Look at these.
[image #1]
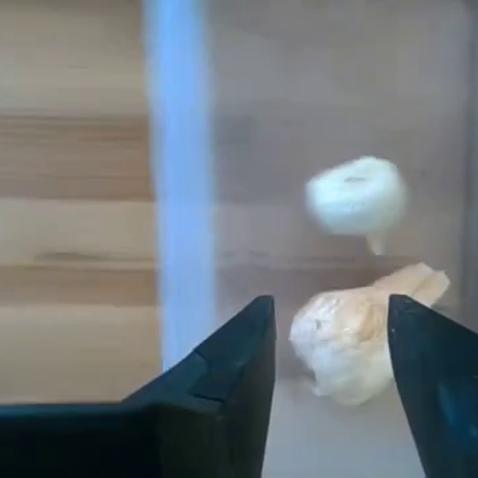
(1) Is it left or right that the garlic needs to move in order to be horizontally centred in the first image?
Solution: left
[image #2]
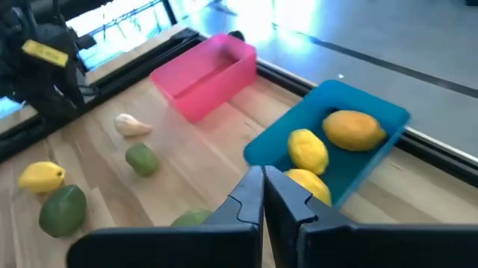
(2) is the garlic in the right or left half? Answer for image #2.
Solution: left
